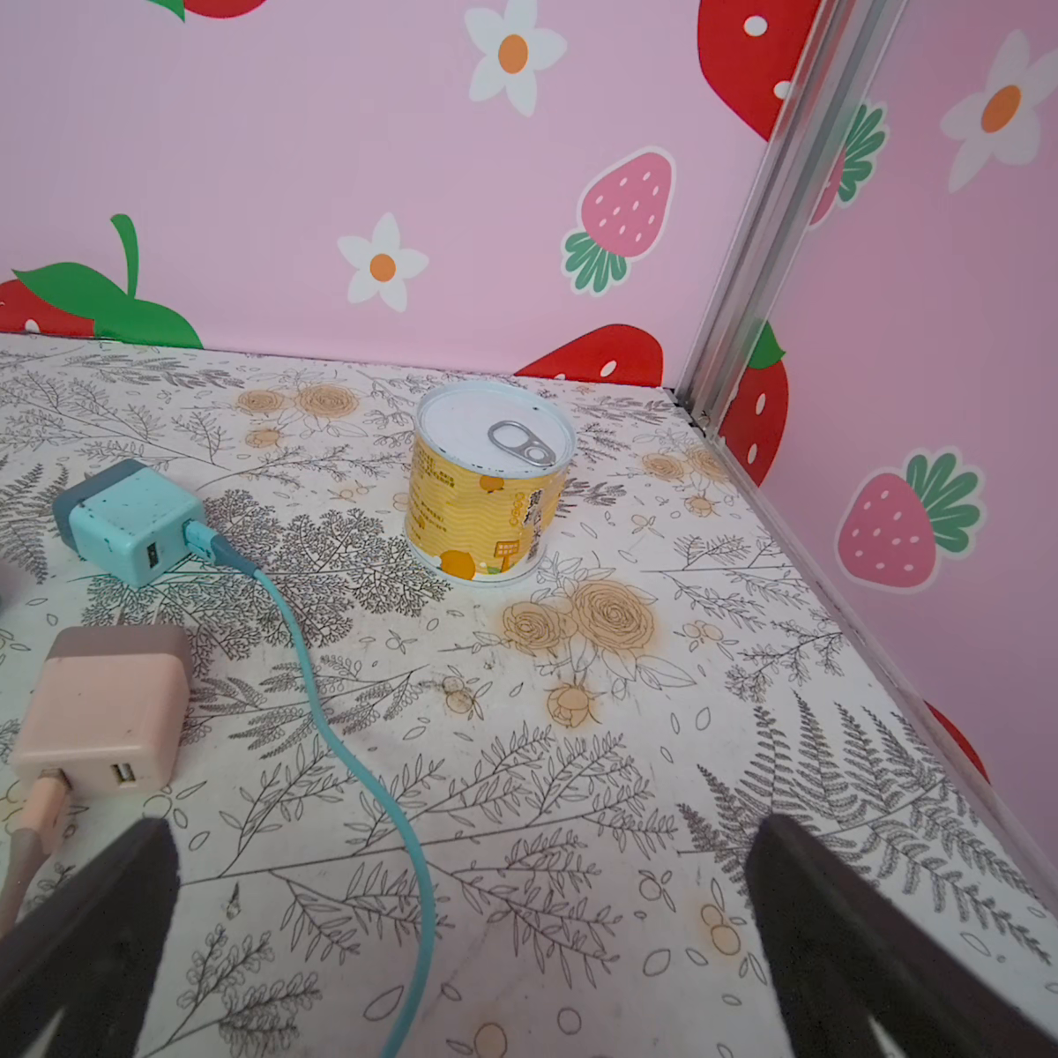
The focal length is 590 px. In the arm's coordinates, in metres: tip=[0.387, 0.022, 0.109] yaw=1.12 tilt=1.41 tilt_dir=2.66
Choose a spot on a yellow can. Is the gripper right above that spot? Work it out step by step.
Yellow can: pixel (488, 486)
Spot straight below the gripper: (401, 1056)
Offset right in the image ≈ 0.019 m
Offset up in the image ≈ 0.160 m
Image right, in the arm's axes = (cos(yaw), sin(yaw)) = (cos(1.12), sin(1.12)) = (0.436, 0.900)
Image up, in the arm's axes = (-sin(yaw), cos(yaw)) = (-0.900, 0.436)
Move = offset right * image right + offset up * image up = 0.019 * (0.436, 0.900) + 0.160 * (-0.900, 0.436) = (-0.136, 0.087) m
Target = tip + move = (0.387, 0.022) + (-0.136, 0.087) = (0.251, 0.109) m
Length of the move = sqrt((-0.136)^2 + 0.087^2) = 0.161 m
Lined up (within 0.02 m)? 0.161 >= 0.02, so no
